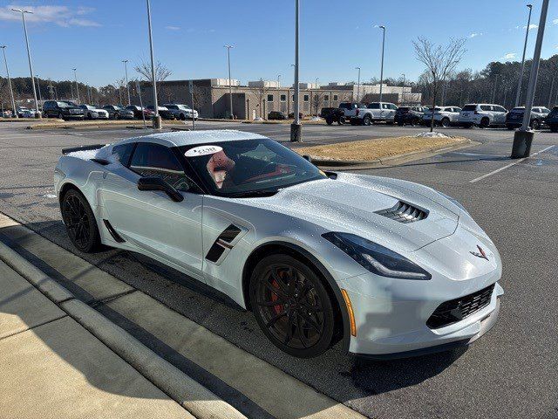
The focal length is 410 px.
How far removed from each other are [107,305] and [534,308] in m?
3.54

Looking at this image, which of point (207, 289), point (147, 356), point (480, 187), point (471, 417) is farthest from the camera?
point (480, 187)

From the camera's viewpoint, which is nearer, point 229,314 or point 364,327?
point 364,327

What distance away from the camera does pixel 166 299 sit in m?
3.57

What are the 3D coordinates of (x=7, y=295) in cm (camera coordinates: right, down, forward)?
(-232, 73, 350)

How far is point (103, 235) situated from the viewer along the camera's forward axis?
423cm

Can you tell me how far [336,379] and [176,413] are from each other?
96 centimetres

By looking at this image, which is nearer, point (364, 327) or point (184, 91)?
point (364, 327)

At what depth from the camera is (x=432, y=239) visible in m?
2.71

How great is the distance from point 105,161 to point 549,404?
13.7 feet

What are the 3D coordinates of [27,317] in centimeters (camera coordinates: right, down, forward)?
(-195, 84, 317)

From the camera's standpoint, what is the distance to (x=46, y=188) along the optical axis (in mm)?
7984

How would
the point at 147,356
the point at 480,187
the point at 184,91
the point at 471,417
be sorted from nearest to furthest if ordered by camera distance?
the point at 471,417
the point at 147,356
the point at 480,187
the point at 184,91

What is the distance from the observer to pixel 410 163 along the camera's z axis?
464 inches

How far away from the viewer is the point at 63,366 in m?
2.60

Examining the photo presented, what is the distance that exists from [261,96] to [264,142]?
65.5 m

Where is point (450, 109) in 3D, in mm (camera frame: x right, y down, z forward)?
(13501, -7867, 32250)

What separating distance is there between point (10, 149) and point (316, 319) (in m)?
15.9

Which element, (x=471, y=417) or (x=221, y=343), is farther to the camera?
(x=221, y=343)

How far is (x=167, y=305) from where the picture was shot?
3.48m

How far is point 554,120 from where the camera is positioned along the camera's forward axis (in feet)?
82.9

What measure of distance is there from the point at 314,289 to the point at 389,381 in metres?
0.73

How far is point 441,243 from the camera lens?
2.69 metres
